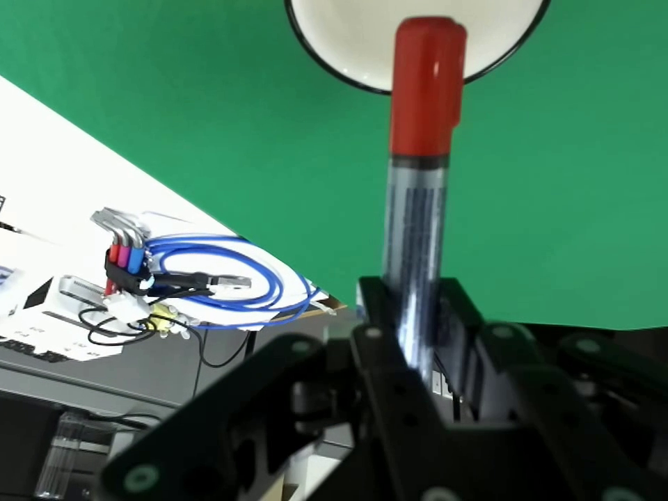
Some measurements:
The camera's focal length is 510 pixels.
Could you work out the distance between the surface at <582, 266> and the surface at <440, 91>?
Roughly 45.2 cm.

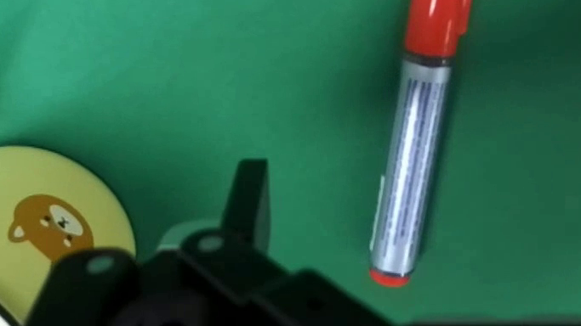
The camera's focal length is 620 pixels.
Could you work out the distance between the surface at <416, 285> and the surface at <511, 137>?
Roughly 7.4 cm.

